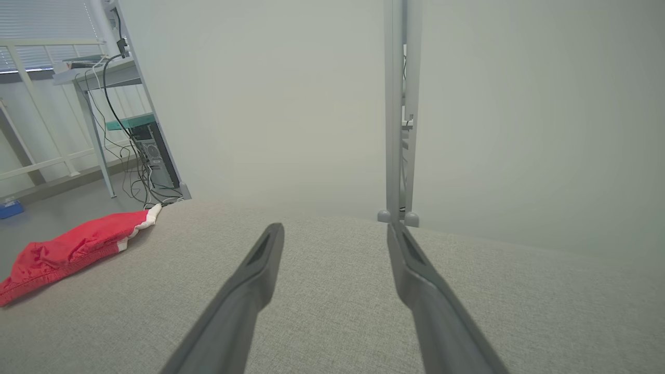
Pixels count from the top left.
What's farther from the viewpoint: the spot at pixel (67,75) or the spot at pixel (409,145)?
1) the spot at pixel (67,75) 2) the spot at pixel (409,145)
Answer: 1
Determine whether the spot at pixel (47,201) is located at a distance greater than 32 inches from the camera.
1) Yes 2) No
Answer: 1
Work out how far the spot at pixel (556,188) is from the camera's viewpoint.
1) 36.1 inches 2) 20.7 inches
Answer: 2
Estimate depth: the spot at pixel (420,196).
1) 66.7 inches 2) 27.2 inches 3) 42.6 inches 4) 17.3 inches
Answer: 2
